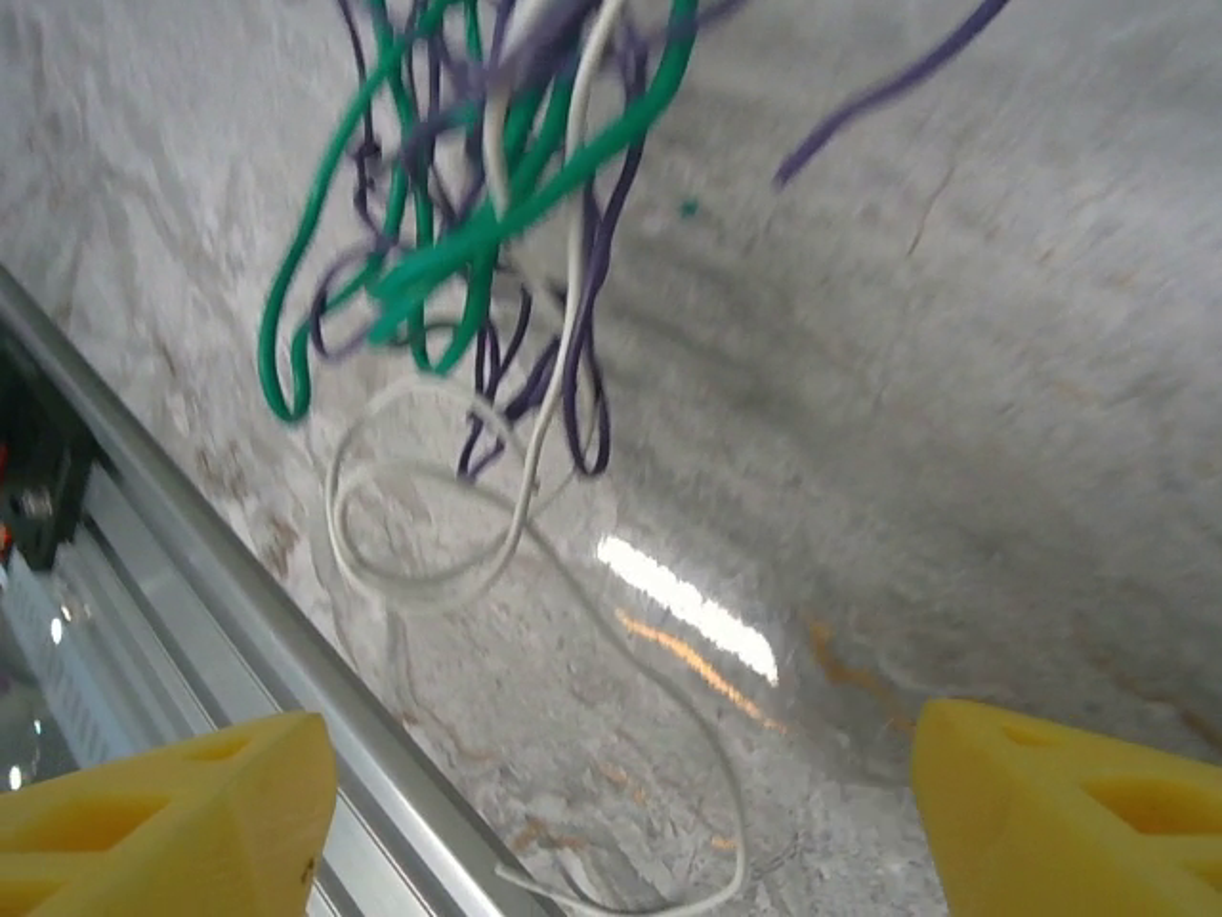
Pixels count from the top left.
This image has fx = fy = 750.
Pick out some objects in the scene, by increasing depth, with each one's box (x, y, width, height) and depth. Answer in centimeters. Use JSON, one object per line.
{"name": "purple cord", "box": [773, 0, 235, 185], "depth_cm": 12.3}
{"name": "white cord", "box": [325, 0, 423, 917], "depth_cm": 17.7}

